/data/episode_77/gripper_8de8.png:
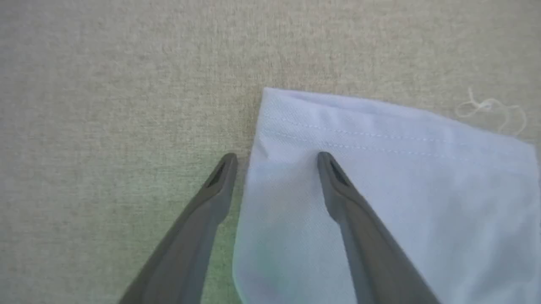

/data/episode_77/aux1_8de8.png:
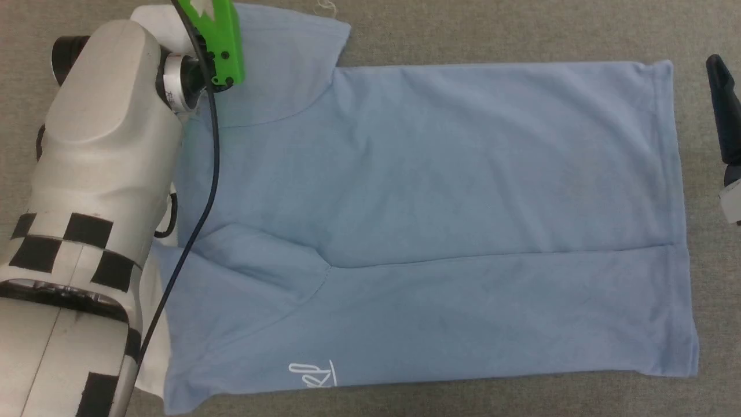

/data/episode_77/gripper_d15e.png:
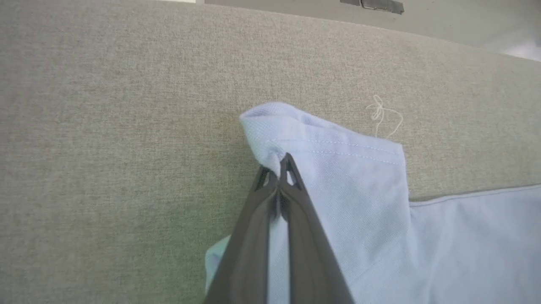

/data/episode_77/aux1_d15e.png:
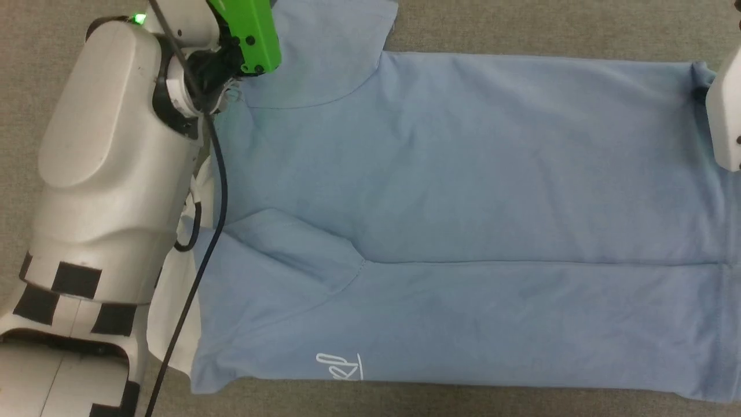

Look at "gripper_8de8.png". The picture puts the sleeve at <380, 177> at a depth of 10.5 centimetres.
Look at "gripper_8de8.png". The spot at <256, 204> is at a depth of 10.6 centimetres.
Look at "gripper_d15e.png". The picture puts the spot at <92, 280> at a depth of 10.9 centimetres.
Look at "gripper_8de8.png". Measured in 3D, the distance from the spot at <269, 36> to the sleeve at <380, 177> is 9.4 centimetres.
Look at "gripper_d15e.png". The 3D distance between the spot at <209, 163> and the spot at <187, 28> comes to 9.9 centimetres.
